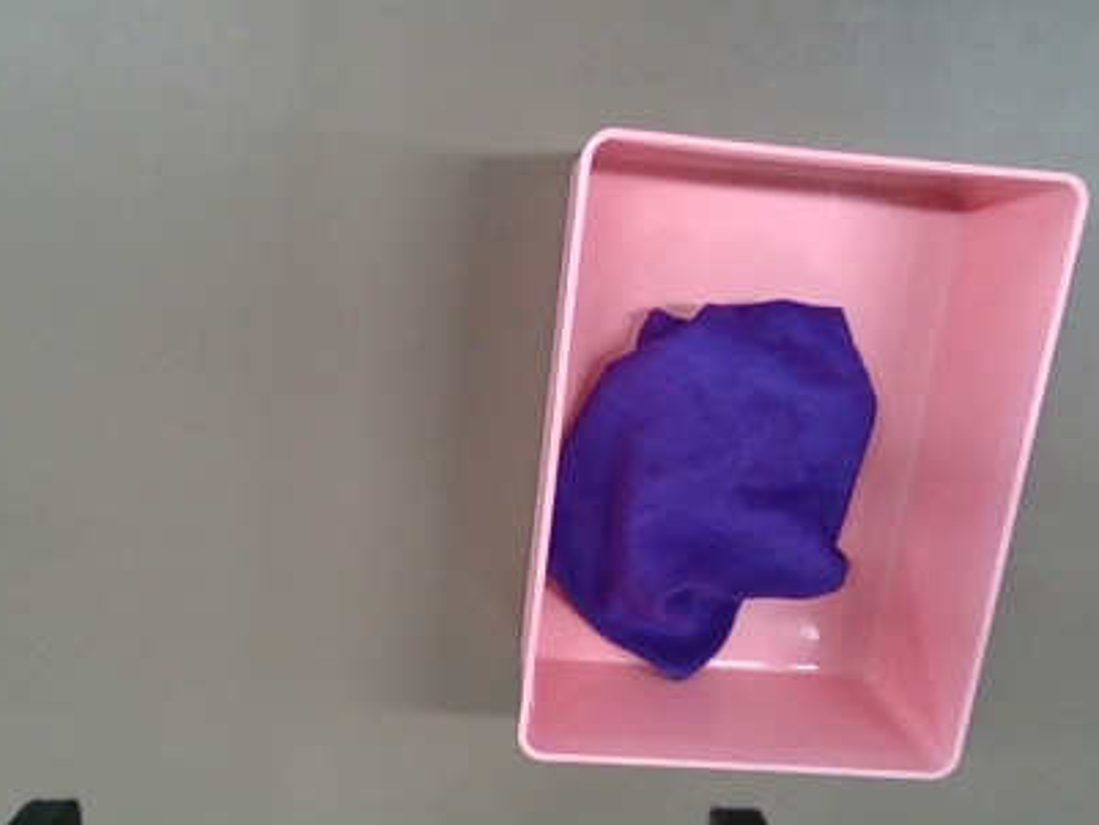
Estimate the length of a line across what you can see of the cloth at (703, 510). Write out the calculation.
Physical span: about 22.7 cm
Edge pixels: (673, 677), (742, 306)
Span in pixels = sqrt((742 - 673)^2 + (677 - 306)^2) = 377 px
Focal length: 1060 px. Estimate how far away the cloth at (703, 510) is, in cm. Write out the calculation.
Depth = focal length * physical span / span in pixels = 1060 * 22.7 / 377 = 63.8 cm
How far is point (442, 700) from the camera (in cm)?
66.2
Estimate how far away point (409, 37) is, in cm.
55.8
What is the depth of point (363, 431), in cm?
61.4
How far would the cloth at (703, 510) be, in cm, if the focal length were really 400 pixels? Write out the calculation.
Depth = focal length * physical span / span in pixels = 400 * 22.7 / 377 = 24.1 cm
